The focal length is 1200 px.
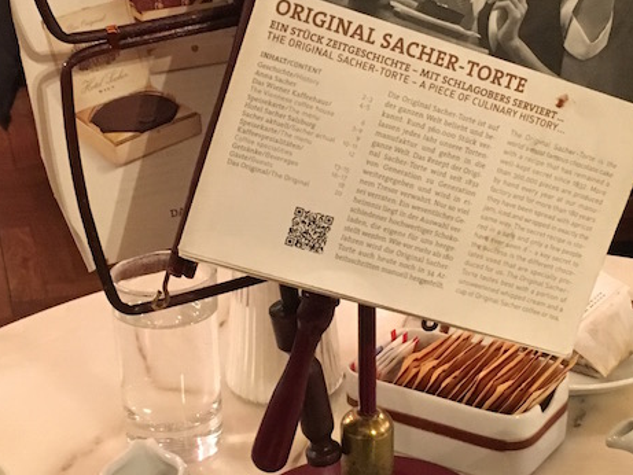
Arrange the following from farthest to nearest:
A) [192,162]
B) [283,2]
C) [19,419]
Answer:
1. [19,419]
2. [192,162]
3. [283,2]

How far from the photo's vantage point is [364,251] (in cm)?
57

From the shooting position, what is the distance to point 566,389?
0.75 meters

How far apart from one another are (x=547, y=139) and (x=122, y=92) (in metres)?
0.22

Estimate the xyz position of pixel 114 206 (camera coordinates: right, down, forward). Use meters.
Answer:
(-0.11, -0.02, 0.65)

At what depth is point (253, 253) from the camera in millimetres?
569

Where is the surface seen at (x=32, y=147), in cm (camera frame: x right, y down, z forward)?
(-75, -24, 319)

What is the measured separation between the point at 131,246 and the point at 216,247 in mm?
107

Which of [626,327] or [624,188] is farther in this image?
[626,327]

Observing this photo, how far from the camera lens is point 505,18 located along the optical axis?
1.79 ft

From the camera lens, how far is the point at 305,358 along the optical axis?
0.62m

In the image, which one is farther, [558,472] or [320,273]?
[558,472]

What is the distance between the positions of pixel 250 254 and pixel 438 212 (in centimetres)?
9

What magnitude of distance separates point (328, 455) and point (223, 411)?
6.0 inches

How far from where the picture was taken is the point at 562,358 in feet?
2.44

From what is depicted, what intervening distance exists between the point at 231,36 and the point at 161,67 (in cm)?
4

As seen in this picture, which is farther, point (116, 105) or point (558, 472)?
point (558, 472)

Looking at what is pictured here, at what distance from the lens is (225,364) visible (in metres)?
0.85

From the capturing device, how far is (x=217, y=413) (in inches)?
32.0

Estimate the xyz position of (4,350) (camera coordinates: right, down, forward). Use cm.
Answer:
(-23, 8, 89)

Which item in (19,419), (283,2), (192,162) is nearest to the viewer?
(283,2)

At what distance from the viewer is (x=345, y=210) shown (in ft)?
1.84
